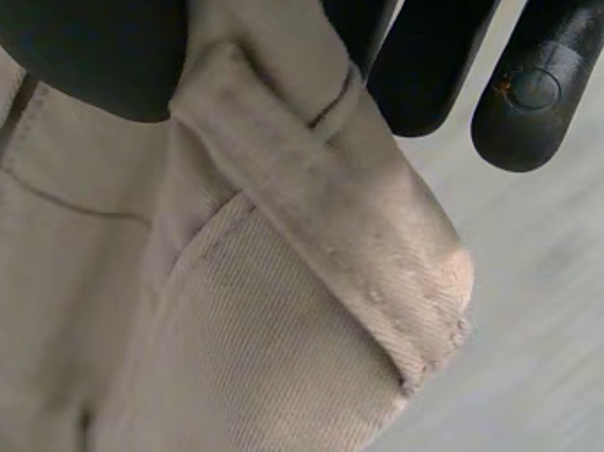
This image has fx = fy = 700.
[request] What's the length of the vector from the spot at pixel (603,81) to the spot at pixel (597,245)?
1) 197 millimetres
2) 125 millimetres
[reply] 2) 125 millimetres
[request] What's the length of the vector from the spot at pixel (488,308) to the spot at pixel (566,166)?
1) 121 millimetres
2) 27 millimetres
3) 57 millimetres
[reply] 1) 121 millimetres
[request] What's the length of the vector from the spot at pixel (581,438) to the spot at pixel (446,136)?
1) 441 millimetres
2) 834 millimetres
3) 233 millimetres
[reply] 3) 233 millimetres
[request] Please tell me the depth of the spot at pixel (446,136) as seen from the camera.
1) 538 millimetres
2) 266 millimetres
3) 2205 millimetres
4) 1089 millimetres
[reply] 1) 538 millimetres
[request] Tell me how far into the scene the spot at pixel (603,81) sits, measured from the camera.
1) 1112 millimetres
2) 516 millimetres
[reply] 2) 516 millimetres
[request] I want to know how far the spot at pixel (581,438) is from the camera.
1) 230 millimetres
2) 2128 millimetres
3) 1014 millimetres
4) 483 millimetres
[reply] 4) 483 millimetres
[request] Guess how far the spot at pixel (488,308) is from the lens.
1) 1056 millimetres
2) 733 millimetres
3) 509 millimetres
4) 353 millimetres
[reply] 3) 509 millimetres
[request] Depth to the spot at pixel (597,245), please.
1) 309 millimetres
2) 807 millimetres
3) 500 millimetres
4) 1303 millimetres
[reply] 3) 500 millimetres
